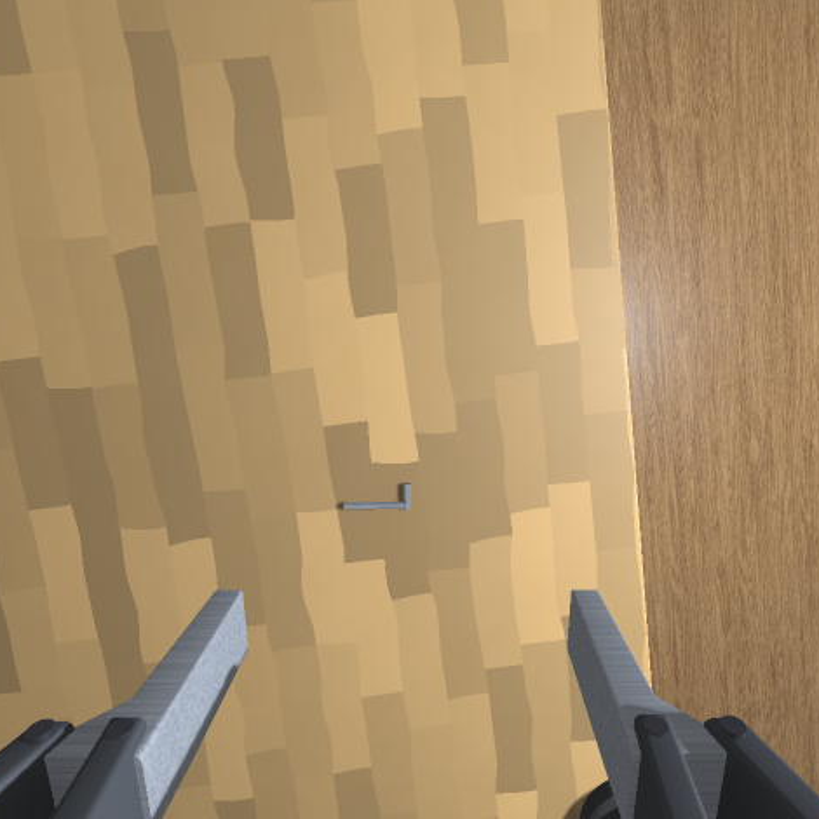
distance from fingertips to pixel [39, 291] (cm)	43.7
the hex key along-axis offset from fingertips (cm)	27.9
sideways move to the hex key (cm; use signs: + is left)	+4.0
shift to point the gripper at pixel [39, 293] (cm; count left and up as positive)	+30.6, +7.3
pixel [39, 293] along-axis distance ahead of gripper (cm)	30.3
pixel [401, 588] left or right of hand	left
pixel [401, 588] along-axis distance ahead of gripper (cm)	27.4
